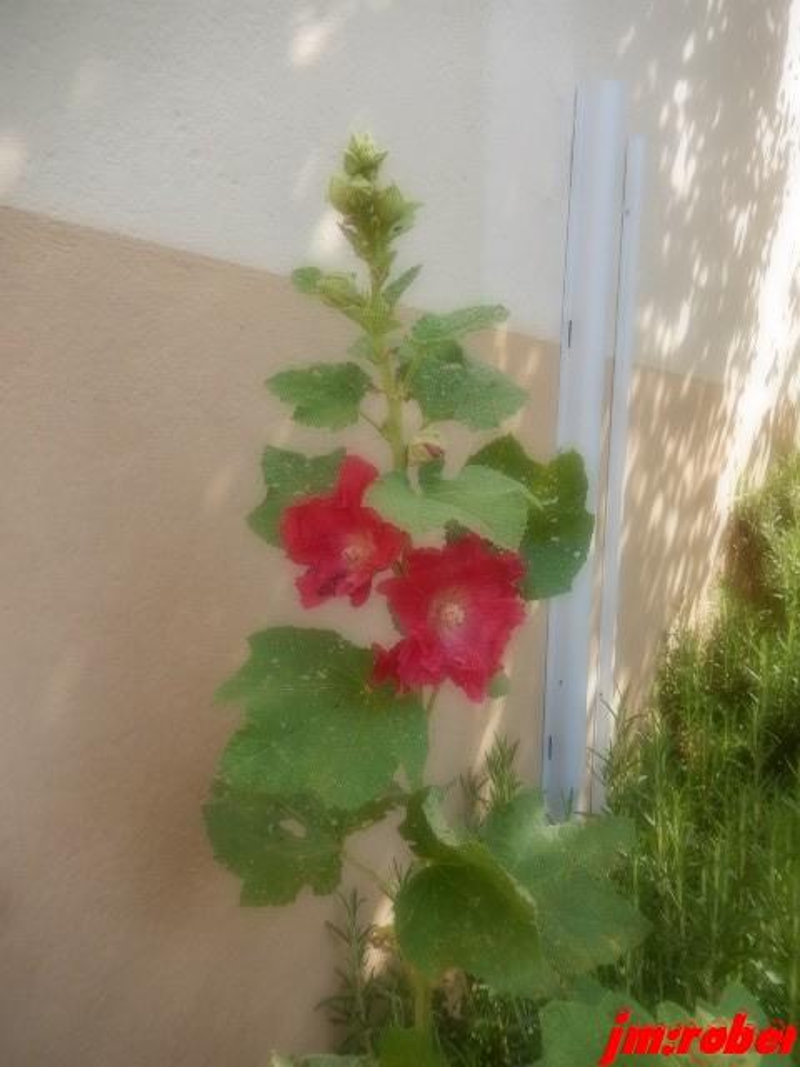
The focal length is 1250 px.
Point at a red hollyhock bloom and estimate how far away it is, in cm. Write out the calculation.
Position in the image: (452, 616)
Edges: (407, 689), (492, 549)
Apparent size = sqrt((492 - 407)**2 + (689 - 549)**2) = 164 px
Physical size ~ 12.1 cm
Depth = focal length * physical size / apparent size = 1250 * 12.1 / 164 = 92.2 cm
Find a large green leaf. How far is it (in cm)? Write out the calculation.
Position in the image: (319, 722)
Edges: (229, 681), (422, 767)
Apparent size = sqrt((422 - 229)**2 + (767 - 681)**2) = 211 px
Physical size ~ 15.6 cm
Depth = focal length * physical size / apparent size = 1250 * 15.6 / 211 = 92.4 cm
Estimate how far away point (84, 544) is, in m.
1.046
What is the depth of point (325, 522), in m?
0.907
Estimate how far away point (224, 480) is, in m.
1.159
